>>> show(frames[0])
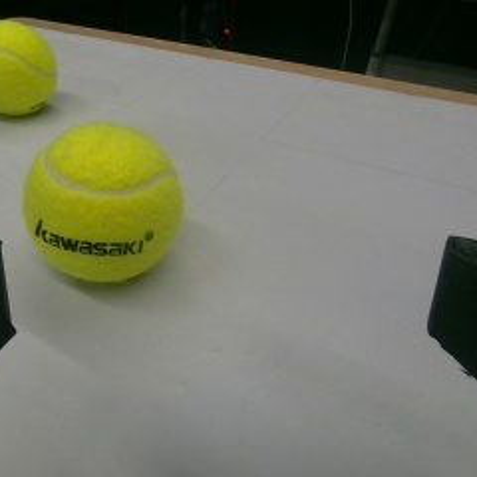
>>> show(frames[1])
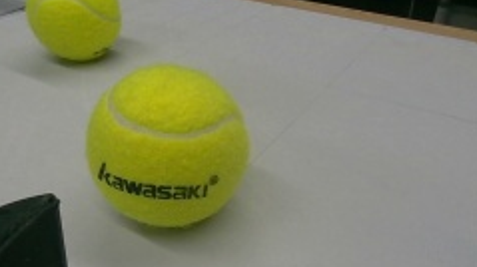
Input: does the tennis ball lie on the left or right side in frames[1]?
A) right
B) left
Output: B
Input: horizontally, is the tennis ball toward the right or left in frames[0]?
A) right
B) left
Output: B
